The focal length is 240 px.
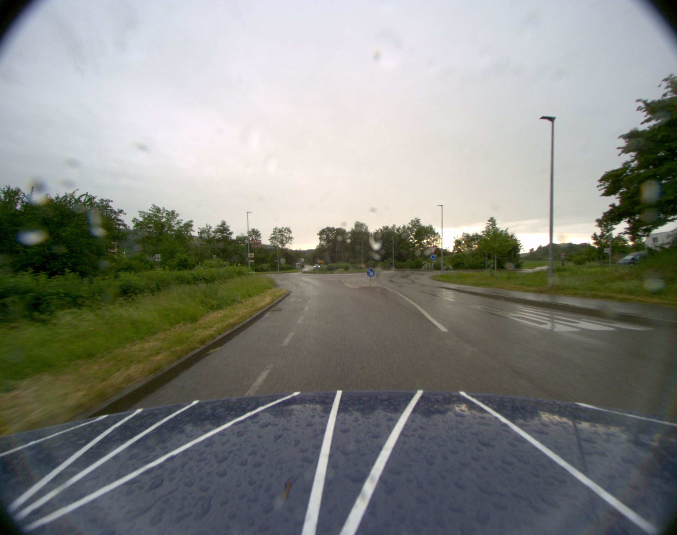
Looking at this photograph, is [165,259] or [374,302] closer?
[374,302]

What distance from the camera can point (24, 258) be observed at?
1408 centimetres

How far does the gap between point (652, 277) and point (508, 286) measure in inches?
203

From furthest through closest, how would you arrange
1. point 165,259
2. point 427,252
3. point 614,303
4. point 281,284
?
point 427,252 > point 165,259 > point 281,284 > point 614,303

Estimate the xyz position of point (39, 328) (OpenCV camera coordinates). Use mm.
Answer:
(-6286, 1280, 5064)

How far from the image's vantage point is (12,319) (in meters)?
4.70

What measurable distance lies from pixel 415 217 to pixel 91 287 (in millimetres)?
60053

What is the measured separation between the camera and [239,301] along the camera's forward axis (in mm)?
9934

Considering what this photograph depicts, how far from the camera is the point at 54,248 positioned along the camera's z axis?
15.2m

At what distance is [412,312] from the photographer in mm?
7994

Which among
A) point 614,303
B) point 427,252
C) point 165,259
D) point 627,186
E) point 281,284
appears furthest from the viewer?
point 427,252

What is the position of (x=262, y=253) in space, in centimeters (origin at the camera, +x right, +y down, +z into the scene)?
(-2397, -437, 7585)

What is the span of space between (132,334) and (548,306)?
39.5 feet

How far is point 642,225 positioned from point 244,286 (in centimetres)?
2160

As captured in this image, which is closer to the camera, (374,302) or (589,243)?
(374,302)

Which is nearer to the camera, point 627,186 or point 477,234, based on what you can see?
point 627,186

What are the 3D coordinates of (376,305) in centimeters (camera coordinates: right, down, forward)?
(159, 155, 985)

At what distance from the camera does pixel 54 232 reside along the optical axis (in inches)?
621

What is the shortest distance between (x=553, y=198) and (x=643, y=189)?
5.84 meters

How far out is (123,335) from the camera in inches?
190

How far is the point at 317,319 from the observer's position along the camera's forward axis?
7.85 m

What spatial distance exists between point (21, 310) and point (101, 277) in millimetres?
16377

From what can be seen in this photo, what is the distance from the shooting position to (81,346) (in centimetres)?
396
